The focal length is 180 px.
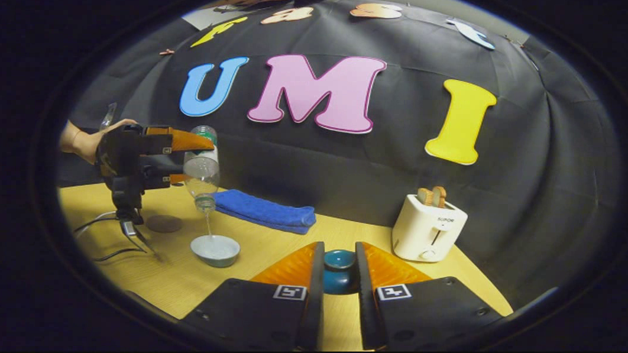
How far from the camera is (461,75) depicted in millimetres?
287

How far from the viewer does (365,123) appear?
0.434 metres

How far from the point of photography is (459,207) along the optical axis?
1.338ft

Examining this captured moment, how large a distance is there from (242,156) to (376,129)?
16.97 inches

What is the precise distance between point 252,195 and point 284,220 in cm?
22.6

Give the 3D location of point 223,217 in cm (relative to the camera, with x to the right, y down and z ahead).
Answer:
(-25.3, 12.1, 43.1)

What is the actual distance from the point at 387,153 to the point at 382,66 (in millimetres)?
290

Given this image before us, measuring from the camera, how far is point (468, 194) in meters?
0.387

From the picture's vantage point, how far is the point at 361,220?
0.526 m

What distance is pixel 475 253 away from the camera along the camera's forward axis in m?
0.373

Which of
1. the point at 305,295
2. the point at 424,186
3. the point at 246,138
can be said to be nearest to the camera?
the point at 305,295

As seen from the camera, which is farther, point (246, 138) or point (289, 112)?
point (246, 138)

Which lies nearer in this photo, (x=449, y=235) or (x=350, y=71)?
(x=449, y=235)

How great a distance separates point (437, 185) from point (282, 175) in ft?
1.528

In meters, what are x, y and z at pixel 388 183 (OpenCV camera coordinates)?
(0.205, 0.019, 0.464)

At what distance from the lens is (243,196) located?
1.870 feet

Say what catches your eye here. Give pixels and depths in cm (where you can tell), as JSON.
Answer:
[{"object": "bottle", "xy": [201, 171]}, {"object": "round brown coaster", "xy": [164, 224]}, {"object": "dark blue teacup lid", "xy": [339, 268], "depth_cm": 10.6}, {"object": "white toaster", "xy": [428, 227], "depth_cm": 28.0}, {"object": "folded blue towel", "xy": [267, 210], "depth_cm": 49.6}]

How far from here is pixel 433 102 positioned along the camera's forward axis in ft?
1.169
